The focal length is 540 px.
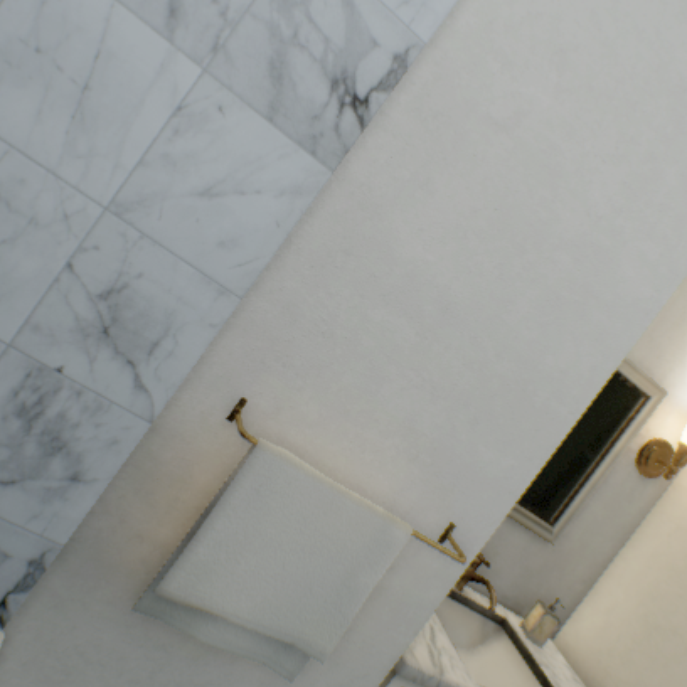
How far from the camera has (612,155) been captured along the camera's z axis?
97 centimetres

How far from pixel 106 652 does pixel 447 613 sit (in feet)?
3.76

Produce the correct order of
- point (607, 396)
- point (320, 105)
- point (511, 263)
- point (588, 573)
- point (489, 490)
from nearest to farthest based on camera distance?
point (320, 105), point (511, 263), point (489, 490), point (607, 396), point (588, 573)

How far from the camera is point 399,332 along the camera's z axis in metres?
0.97

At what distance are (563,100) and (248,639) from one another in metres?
1.08

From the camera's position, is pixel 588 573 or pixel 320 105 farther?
pixel 588 573

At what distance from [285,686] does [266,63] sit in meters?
1.14

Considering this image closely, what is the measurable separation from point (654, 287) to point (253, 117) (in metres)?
0.84

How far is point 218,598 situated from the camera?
90cm

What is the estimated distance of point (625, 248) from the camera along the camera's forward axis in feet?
3.40

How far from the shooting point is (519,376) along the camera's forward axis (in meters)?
1.06

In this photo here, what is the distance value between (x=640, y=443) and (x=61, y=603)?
1.81 m

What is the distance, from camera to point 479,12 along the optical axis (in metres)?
0.83

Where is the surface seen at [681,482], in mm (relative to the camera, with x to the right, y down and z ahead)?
(1192, 477, 2020)

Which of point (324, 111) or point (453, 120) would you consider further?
point (453, 120)

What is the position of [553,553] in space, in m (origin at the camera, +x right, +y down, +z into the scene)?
(0.73, 0.72, 2.00)

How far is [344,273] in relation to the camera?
0.91 meters

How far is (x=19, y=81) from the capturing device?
27.1 inches

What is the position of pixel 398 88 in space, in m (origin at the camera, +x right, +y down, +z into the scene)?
(0.09, -0.41, 0.83)

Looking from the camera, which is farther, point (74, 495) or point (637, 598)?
point (637, 598)

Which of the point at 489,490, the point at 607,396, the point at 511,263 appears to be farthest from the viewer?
the point at 607,396

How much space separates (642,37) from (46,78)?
98cm

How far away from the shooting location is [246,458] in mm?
869
